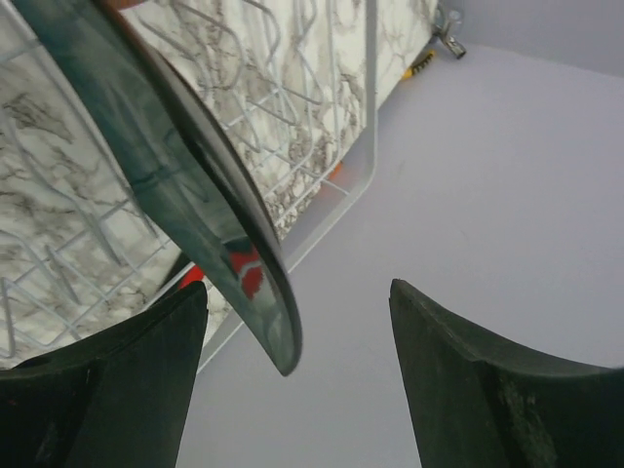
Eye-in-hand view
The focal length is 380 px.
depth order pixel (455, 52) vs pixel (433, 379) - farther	pixel (455, 52)
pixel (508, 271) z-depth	45.7 cm
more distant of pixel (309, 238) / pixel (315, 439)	pixel (309, 238)
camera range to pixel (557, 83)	54.8 cm
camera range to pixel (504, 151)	52.4 cm
